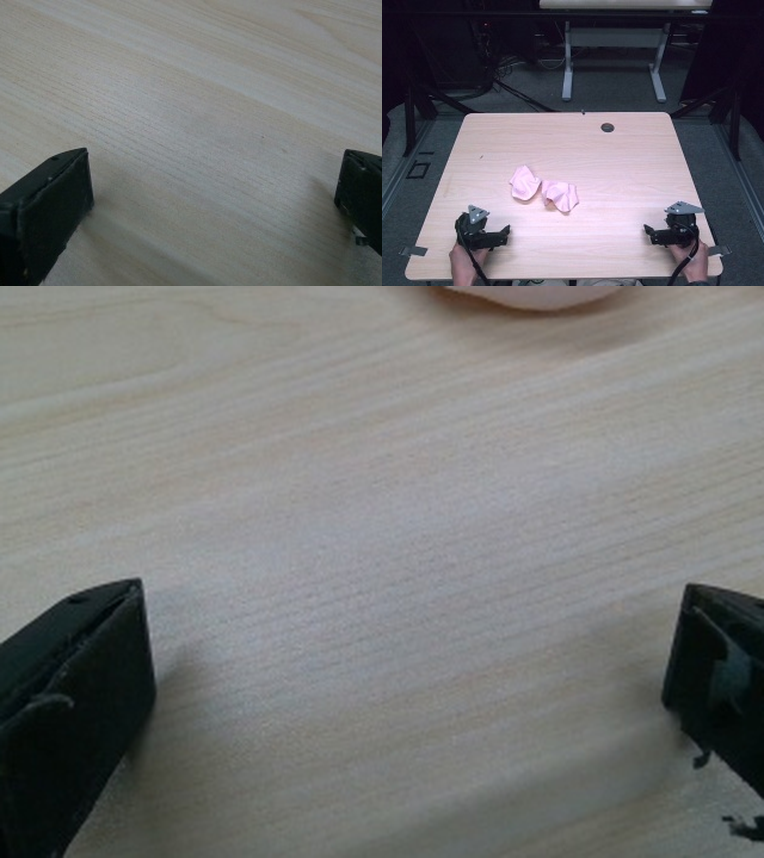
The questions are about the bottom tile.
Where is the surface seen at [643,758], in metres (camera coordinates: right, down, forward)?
(0.045, 0.033, 0.094)

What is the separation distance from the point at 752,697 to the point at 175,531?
0.341 feet

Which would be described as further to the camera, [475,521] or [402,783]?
[475,521]

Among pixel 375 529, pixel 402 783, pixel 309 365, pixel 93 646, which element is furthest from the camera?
pixel 309 365

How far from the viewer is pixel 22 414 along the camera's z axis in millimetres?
124

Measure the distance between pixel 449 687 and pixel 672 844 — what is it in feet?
0.142

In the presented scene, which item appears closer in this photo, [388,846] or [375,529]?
[388,846]

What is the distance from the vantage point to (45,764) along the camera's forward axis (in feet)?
0.196

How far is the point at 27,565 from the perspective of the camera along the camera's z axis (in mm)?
106

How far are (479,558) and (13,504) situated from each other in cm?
10.1

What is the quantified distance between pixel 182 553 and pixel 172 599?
10mm

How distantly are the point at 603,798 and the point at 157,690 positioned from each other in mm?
81

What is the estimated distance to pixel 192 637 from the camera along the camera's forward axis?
10.1 cm

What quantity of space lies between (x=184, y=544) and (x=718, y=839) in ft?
0.363

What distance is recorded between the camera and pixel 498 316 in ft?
0.465

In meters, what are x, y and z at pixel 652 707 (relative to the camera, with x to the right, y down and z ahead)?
(0.049, 0.025, 0.098)

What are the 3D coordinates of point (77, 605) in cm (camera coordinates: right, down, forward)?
(-4.4, 0.5, 7.4)

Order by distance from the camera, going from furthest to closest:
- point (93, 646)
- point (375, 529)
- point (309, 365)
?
point (309, 365), point (375, 529), point (93, 646)

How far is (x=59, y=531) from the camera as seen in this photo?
11.0 cm

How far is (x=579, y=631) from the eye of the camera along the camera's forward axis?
0.104m

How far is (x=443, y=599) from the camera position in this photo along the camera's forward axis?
0.347ft

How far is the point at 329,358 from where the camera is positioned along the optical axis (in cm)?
13.4

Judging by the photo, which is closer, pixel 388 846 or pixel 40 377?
pixel 388 846
